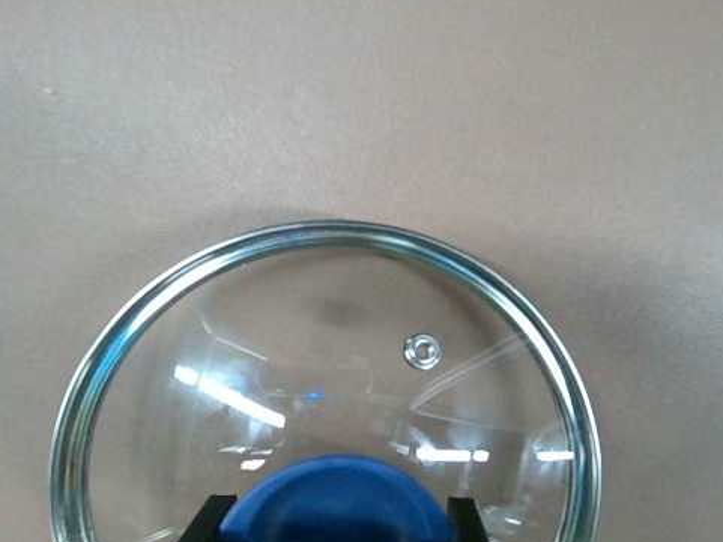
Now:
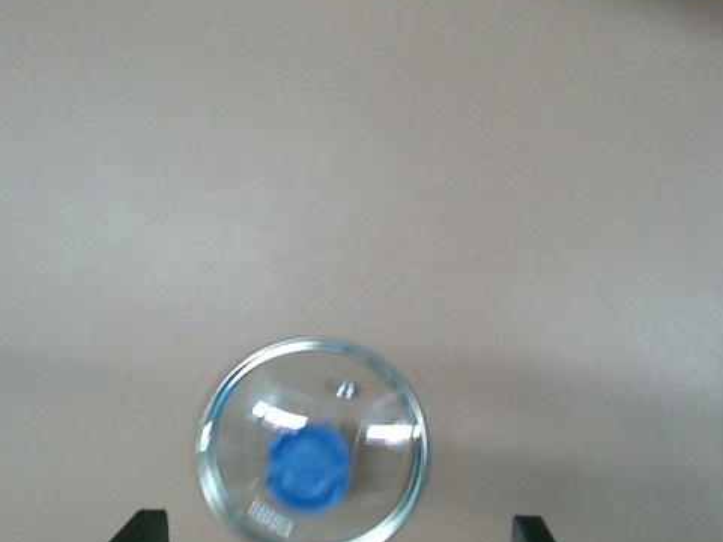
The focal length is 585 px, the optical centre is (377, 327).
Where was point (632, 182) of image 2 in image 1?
out of view
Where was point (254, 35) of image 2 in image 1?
out of view
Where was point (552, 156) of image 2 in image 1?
out of view
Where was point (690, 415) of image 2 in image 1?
out of view
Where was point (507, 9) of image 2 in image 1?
out of view
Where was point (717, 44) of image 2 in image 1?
out of view
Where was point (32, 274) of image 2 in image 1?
out of view
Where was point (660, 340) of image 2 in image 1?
out of view
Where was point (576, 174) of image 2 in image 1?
out of view
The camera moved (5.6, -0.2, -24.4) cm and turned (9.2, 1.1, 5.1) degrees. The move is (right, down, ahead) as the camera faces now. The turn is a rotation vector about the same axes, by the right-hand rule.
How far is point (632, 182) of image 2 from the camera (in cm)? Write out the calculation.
Match in image 1: out of view, so can't triangulate
Depth ≈ 44.9 cm
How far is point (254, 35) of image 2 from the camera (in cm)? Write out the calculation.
Match in image 1: out of view, so can't triangulate
Depth ≈ 43.8 cm
